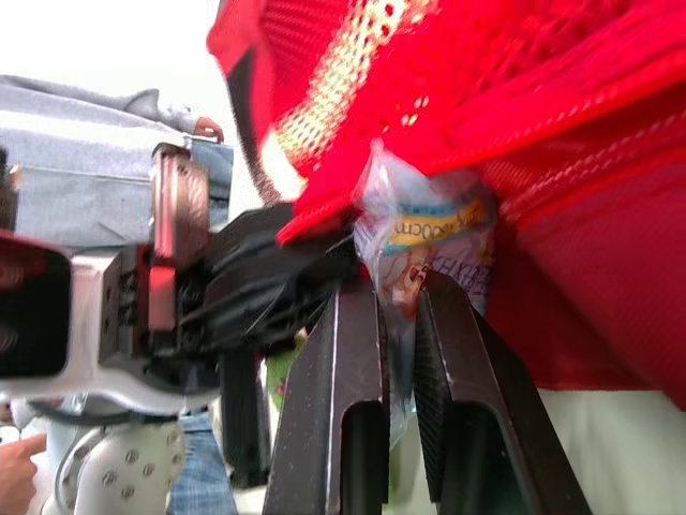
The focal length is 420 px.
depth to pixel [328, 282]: 9.6 centimeters
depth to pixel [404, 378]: 8.1 centimeters
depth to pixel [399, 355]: 8.0 centimeters
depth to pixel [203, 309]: 11.9 centimeters
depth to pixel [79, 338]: 13.0 centimeters
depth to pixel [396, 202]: 7.8 centimeters
